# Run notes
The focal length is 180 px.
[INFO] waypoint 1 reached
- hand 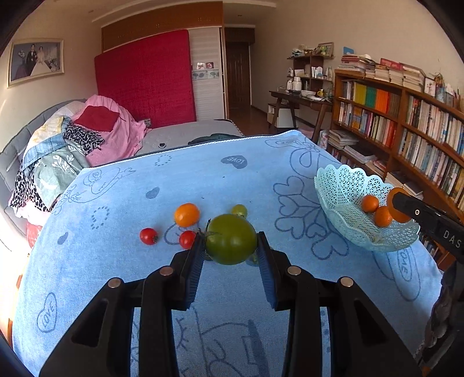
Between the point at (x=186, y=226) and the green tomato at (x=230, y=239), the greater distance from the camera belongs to the point at (x=186, y=226).
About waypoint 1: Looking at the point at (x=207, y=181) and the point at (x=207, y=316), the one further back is the point at (x=207, y=181).
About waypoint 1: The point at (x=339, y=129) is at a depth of 1525 millimetres.
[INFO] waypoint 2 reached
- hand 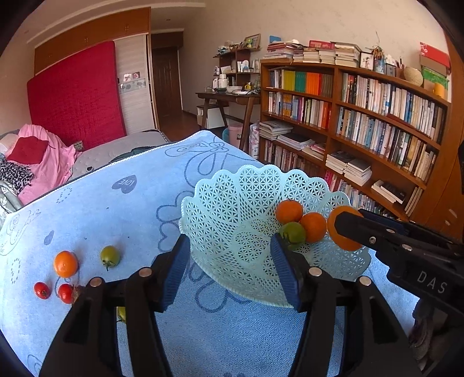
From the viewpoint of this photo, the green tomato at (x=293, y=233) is 189 millimetres away.
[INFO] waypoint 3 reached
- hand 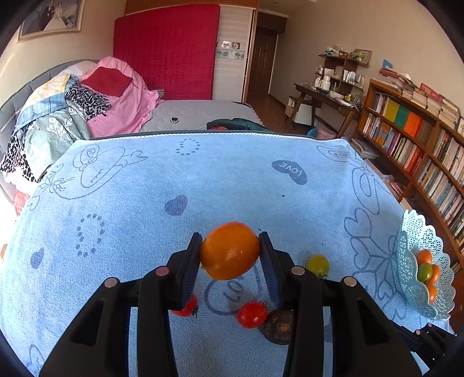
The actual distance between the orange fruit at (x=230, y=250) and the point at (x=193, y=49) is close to 2992 millimetres.
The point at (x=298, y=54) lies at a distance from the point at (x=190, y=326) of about 4231 millimetres.
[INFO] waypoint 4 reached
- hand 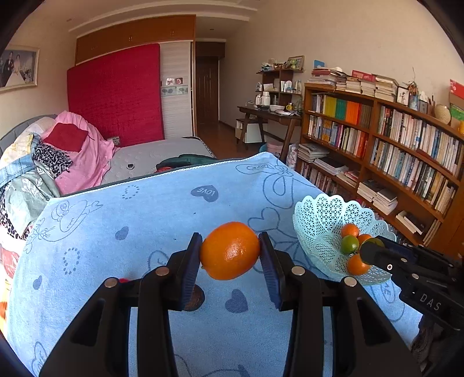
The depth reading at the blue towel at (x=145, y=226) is 325 millimetres.
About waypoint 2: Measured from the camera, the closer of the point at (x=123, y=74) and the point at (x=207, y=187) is the point at (x=207, y=187).
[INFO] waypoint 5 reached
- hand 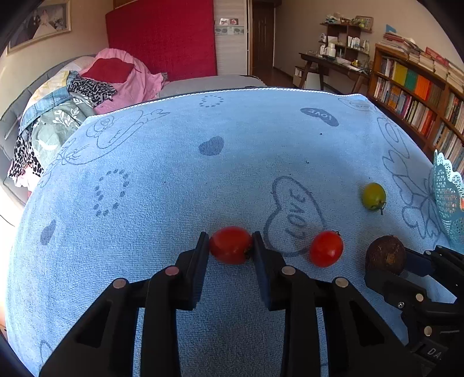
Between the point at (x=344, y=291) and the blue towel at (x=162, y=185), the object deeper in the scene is the blue towel at (x=162, y=185).
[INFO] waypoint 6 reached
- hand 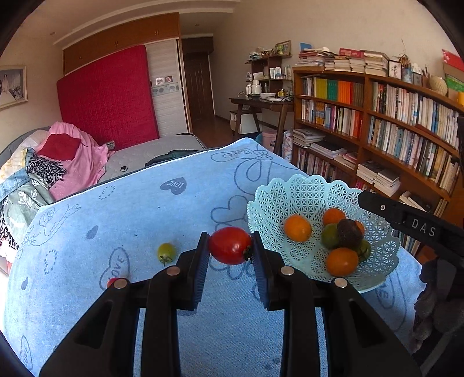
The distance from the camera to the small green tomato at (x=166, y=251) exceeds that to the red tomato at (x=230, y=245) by 114 millimetres.
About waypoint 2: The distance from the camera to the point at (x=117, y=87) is 2038 millimetres.
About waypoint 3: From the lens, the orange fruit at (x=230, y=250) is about 100 millimetres away.
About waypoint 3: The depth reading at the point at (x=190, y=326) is 127 millimetres.
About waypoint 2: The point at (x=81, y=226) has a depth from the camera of 238 millimetres.
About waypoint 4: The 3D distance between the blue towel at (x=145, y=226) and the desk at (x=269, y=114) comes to 1825 millimetres.
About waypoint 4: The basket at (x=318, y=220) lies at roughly 316 millimetres from the camera.
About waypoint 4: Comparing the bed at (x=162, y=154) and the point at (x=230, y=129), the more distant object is the point at (x=230, y=129).
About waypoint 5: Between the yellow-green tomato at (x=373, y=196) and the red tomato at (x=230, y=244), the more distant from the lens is the yellow-green tomato.
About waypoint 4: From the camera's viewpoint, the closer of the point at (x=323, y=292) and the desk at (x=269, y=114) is the point at (x=323, y=292).
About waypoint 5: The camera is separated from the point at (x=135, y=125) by 253 millimetres.
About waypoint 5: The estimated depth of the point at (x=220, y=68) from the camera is 2528 millimetres.
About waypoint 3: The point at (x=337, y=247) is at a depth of 204 millimetres.
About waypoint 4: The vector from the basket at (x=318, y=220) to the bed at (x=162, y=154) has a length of 1629 millimetres.
